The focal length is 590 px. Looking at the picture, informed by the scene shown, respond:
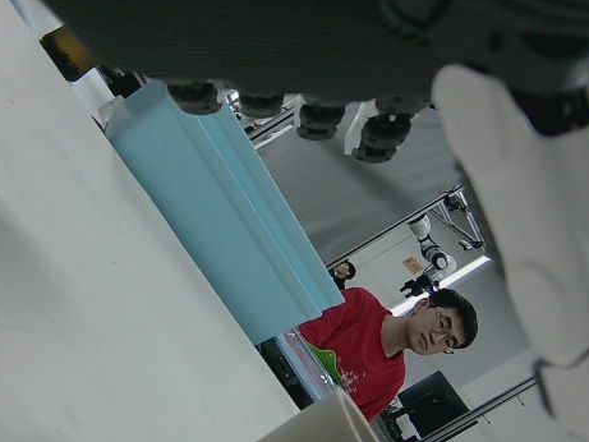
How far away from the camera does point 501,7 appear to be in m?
0.065

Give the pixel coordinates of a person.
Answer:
(394, 350)

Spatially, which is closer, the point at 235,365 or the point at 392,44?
the point at 392,44

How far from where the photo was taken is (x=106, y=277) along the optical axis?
1.208ft

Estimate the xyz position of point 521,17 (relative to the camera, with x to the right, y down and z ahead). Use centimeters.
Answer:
(2.4, -2.2, 6.5)

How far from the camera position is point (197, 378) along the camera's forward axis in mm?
406

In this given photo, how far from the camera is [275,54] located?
0.275 ft

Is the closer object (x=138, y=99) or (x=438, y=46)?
(x=438, y=46)

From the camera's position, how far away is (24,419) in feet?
0.672

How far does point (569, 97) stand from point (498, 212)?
0.017 metres

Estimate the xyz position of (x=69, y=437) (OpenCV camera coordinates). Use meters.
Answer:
(-0.088, 0.085, 0.224)

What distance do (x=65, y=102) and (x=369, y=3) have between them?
1.789ft

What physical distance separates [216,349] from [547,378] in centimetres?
42.9

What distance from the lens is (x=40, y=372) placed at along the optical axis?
0.767 feet

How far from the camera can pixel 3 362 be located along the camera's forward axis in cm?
21.5

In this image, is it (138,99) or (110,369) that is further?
(138,99)

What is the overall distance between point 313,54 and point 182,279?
481mm

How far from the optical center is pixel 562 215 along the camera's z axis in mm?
77
